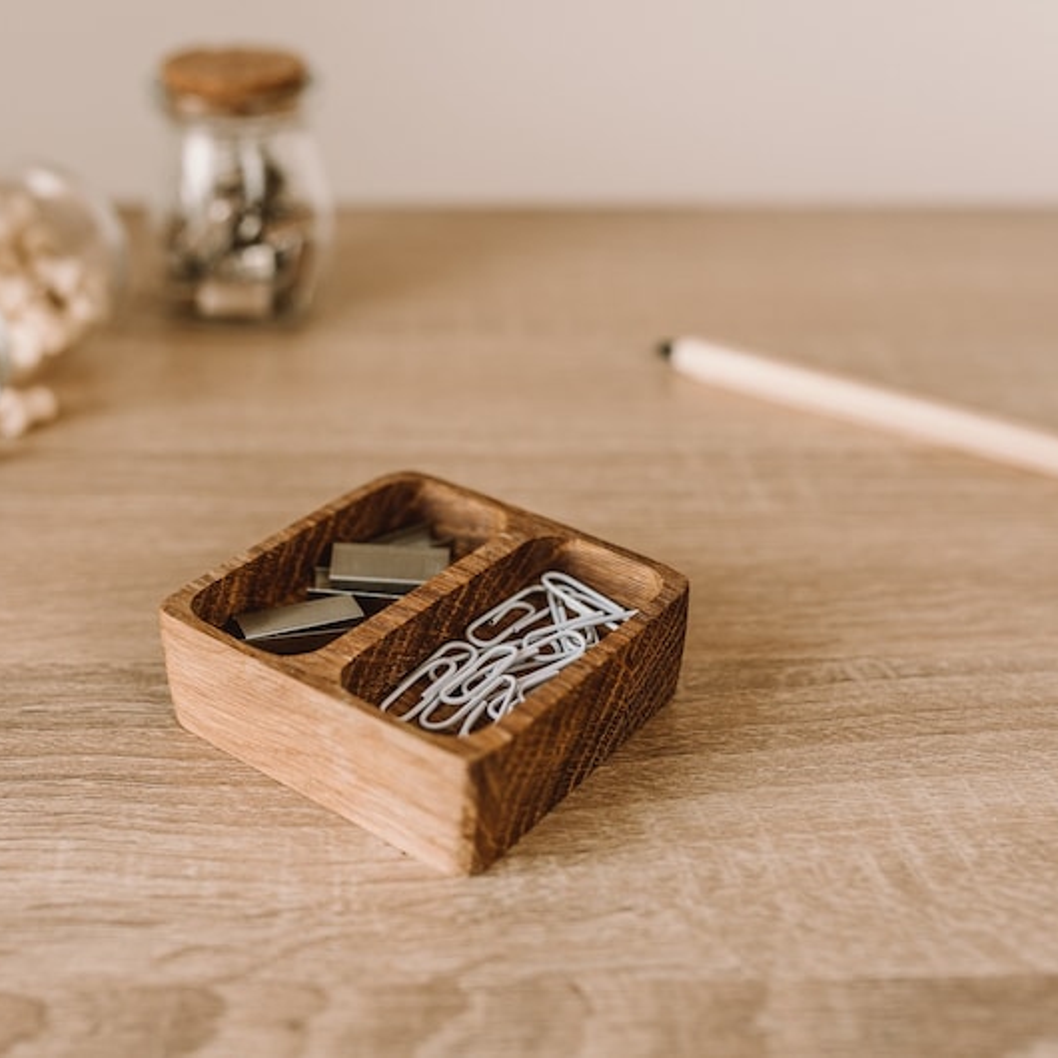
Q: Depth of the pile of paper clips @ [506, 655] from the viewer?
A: 589 mm.
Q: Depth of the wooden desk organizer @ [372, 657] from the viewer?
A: 569 mm.
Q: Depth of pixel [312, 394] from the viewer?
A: 759 mm.
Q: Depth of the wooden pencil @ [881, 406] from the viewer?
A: 733 mm.
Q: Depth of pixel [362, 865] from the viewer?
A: 555 mm.
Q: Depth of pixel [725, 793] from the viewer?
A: 575 mm.
